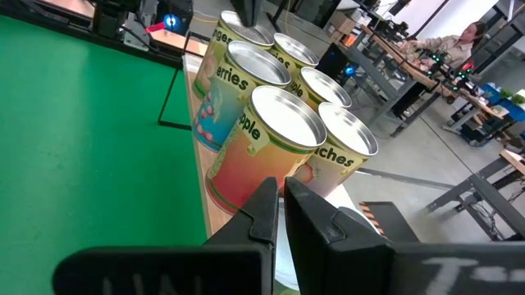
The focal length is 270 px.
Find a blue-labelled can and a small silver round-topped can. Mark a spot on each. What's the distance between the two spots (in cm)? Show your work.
Blue-labelled can: at (250, 69), depth ≈ 24.6 cm
Small silver round-topped can: at (349, 147), depth ≈ 22.5 cm
Offset across the image ≈ 11.0 cm
Depth offset = 24.6 - 22.5 = 2.1 cm
Distance = √(offset across the image² + depth offset²) = √(11.0² + 2.1²) = 11.2 cm
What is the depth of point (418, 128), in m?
4.38
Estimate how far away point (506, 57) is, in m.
4.34
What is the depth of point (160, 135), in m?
0.48
